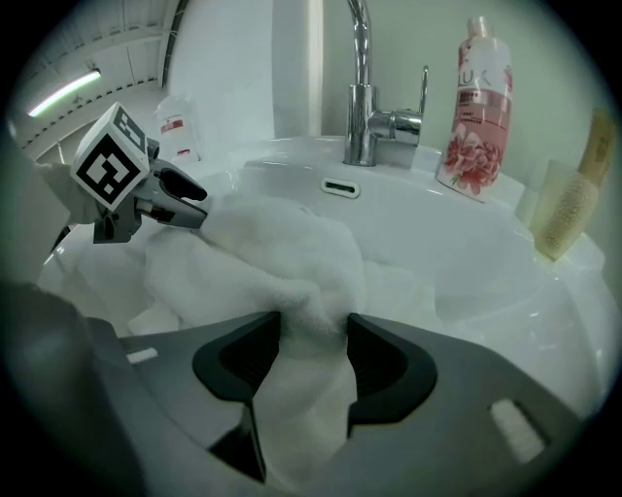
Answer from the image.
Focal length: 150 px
(1) How far is pixel (x=403, y=232) from where the picture was taken in cm? Roughly is fine.
Solution: 18cm
(2) Please compare pixel (x=425, y=166) and pixel (x=336, y=139) and say which is nearer to the camera.
Solution: pixel (x=425, y=166)
(3) For my depth test, please say which of pixel (x=244, y=152) and pixel (x=296, y=189) is the farther object.
Solution: pixel (x=244, y=152)
